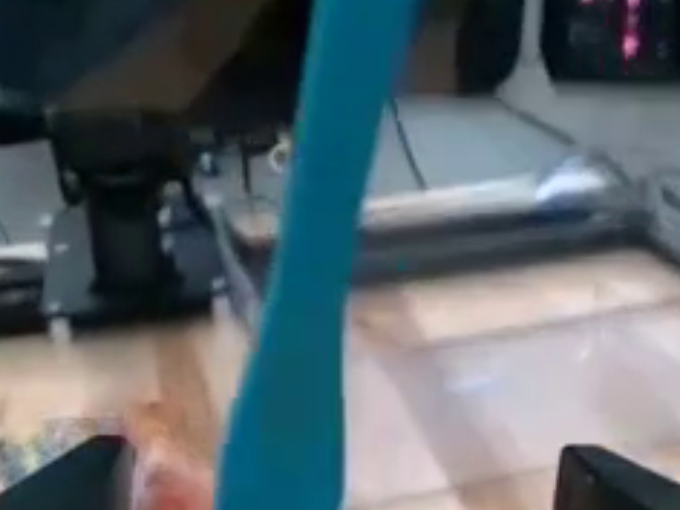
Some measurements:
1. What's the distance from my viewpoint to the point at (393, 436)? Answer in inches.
16.4 inches
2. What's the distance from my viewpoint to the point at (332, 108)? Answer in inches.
4.0 inches
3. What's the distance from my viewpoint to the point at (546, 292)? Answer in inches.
25.0 inches
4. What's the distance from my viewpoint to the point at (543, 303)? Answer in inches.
24.5 inches
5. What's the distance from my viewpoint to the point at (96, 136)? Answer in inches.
22.6 inches
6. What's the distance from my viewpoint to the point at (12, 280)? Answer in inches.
25.7 inches
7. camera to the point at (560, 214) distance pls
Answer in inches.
28.1 inches
